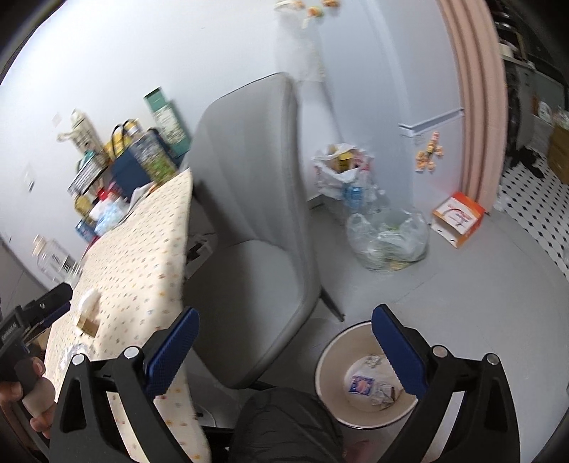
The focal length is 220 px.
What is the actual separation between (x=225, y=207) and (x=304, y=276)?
35.3 centimetres

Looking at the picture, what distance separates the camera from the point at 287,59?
0.756 metres

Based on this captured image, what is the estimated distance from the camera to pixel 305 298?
512mm

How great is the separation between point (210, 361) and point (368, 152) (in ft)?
3.465

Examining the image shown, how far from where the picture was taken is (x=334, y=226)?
4.054ft

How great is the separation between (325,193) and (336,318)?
600 millimetres

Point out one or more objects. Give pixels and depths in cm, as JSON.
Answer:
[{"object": "bin", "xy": [329, 360], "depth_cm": 44.0}]

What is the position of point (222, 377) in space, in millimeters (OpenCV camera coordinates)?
(-154, 328, 451)

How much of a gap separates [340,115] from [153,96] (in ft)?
2.948

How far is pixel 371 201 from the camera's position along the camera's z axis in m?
0.957

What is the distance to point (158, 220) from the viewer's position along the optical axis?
1.383 ft

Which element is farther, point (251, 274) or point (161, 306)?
point (251, 274)

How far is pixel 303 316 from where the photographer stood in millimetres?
511

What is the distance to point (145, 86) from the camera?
2.150ft

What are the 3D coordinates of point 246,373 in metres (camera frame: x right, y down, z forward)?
(-0.088, 0.299, 0.438)

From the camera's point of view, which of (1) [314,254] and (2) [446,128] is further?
(2) [446,128]

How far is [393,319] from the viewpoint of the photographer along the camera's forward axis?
0.284 ft

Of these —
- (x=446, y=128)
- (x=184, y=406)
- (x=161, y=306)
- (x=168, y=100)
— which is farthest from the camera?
(x=168, y=100)
